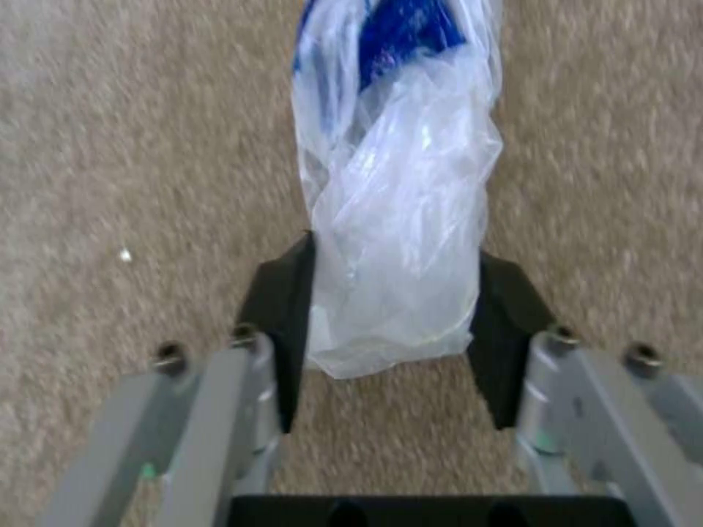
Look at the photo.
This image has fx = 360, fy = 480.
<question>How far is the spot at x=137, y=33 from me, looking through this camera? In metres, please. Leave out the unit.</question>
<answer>0.207</answer>
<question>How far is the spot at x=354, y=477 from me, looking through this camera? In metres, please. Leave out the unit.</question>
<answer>0.132</answer>
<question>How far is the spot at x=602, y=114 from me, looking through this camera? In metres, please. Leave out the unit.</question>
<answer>0.148</answer>
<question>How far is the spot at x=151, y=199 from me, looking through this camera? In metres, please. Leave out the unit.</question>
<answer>0.177</answer>
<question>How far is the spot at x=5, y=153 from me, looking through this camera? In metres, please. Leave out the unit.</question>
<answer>0.202</answer>
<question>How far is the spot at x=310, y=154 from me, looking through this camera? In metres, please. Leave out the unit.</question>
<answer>0.129</answer>
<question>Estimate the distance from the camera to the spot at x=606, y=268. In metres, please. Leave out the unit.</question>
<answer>0.134</answer>
